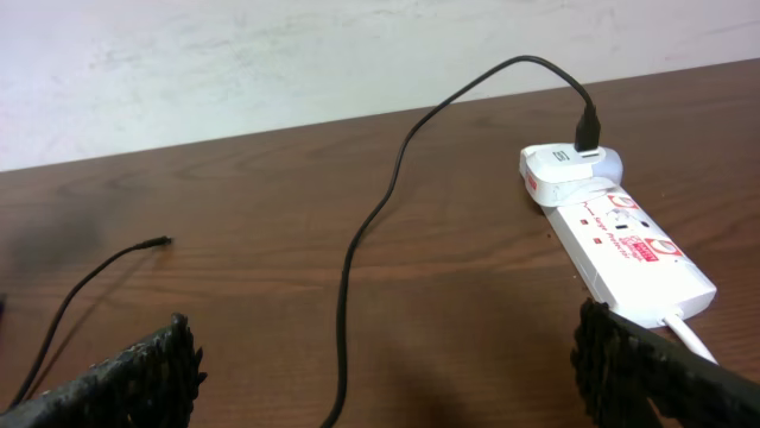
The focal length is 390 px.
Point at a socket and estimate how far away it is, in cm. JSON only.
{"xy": [624, 243], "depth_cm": 27.0}
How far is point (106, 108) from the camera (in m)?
0.596
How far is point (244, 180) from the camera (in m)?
0.498
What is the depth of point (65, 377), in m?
0.288
